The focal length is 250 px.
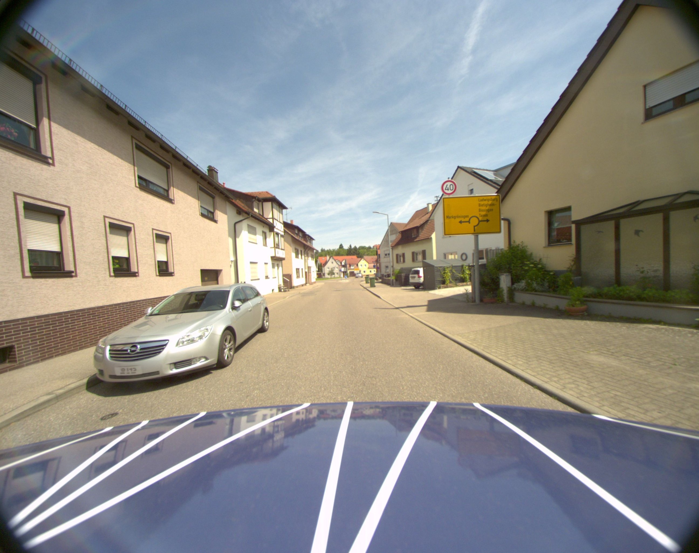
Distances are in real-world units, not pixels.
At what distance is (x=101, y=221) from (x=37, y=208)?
4.61 ft

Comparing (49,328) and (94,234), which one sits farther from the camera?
(94,234)

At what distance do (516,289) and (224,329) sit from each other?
943 cm

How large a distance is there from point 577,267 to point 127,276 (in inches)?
518

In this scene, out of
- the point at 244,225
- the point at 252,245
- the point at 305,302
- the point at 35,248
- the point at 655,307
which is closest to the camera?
the point at 35,248

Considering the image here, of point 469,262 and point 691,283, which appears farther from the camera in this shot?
point 469,262

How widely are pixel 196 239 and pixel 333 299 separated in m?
8.49

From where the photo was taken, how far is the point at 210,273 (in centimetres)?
1278

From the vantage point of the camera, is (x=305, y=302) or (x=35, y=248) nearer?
(x=35, y=248)

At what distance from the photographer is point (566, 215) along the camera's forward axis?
339 inches

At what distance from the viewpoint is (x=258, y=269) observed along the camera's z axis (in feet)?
66.3

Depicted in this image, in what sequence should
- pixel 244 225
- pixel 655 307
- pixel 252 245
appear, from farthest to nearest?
pixel 252 245 > pixel 244 225 > pixel 655 307

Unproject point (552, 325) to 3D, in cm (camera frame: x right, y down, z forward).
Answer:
(505, 116, 613)

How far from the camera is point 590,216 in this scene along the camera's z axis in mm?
7685

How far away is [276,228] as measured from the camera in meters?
23.8

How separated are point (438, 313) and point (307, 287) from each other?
24931mm

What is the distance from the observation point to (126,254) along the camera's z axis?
7.21 meters

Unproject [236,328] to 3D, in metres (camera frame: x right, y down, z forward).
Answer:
(-2.32, 0.99, 4.99)

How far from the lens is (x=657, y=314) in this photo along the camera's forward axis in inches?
197

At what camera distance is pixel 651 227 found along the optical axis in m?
6.53

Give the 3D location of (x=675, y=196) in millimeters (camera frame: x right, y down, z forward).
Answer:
(8109, -2057, 6126)

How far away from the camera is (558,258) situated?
8529 millimetres

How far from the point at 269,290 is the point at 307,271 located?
18.8 metres
